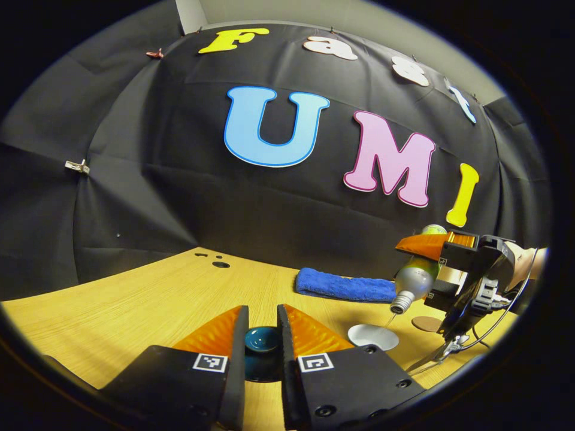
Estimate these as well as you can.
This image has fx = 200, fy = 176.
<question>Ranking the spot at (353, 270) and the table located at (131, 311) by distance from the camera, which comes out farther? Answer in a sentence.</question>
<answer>The spot at (353, 270) is farther.</answer>
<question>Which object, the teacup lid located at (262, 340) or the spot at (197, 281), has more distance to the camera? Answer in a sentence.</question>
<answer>The spot at (197, 281) is more distant.</answer>
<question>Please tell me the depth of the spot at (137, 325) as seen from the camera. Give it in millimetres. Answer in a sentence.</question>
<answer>The depth is 146 mm.</answer>
